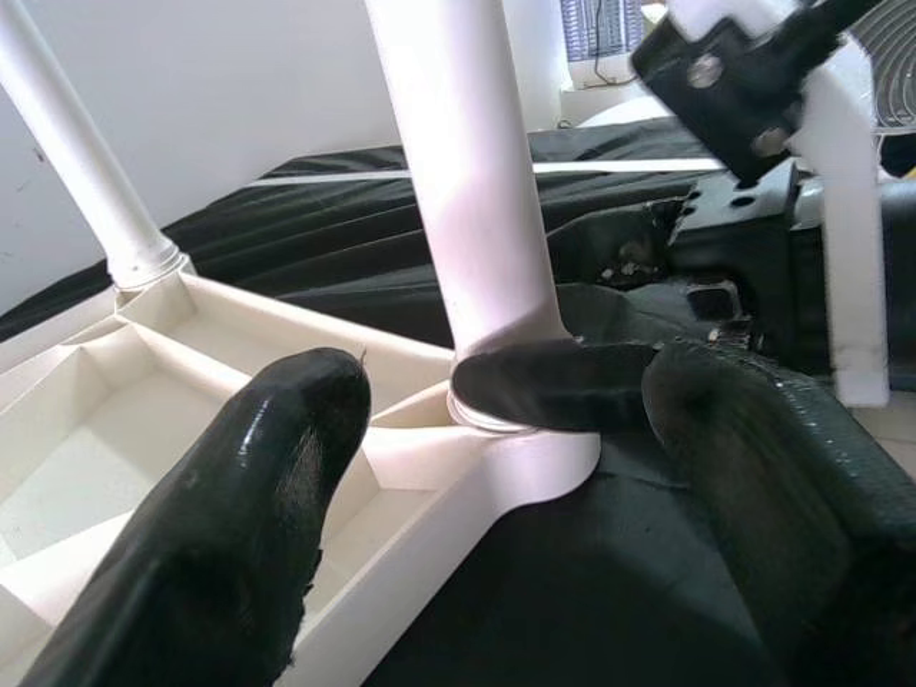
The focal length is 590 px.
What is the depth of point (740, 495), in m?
0.074
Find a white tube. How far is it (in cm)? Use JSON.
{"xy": [140, 254], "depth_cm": 38.4}
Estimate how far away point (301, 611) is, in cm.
7.4
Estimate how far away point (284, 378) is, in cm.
8.1
